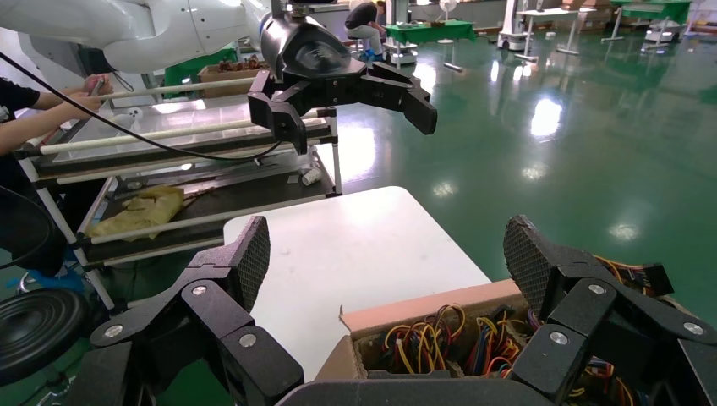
<question>How far away does the spot at column 44, row 191 sit from the point where this was shot (cm)? Return JSON.</question>
<answer>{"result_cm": 127}</answer>
<question>Report the depth value at the spot at column 690, row 239. I need it in cm. Return JSON.</question>
<answer>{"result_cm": 207}</answer>
<question>Tell me which of the spot at column 387, row 344 and the spot at column 43, row 319 sits nearer to the lens. Return JSON.</question>
<answer>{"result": "spot at column 387, row 344"}</answer>
<question>Would you say the spot at column 66, row 366 or the spot at column 139, row 266 is farther from the camera? Return JSON.</question>
<answer>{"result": "spot at column 139, row 266"}</answer>
<question>What's the depth to the spot at column 602, row 221 (cm)? Return JSON.</question>
<answer>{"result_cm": 224}</answer>
